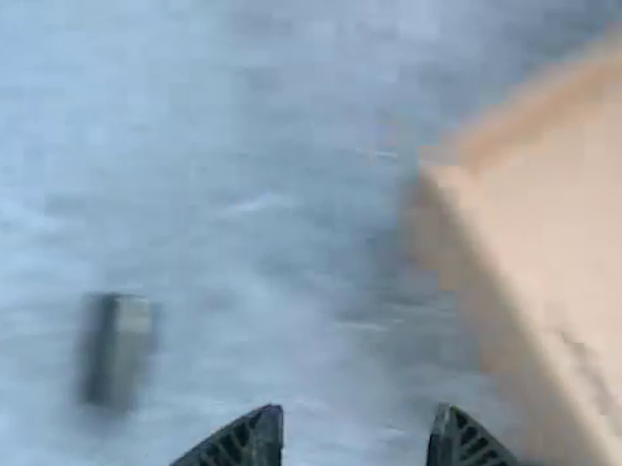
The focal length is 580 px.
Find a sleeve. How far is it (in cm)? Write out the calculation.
Pixel: (116, 347)
Edge pixels: (108, 409), (125, 293)
Apparent size = √((125 − 108)² + (409 − 293)²) = 117 px
Actual size ≈ 3.5 cm
Depth = focal length × actual size ÷ apparent size = 580 × 3.5 ÷ 117 = 17.4 cm
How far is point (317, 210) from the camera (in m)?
0.190
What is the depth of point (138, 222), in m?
0.187
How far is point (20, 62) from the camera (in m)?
0.188
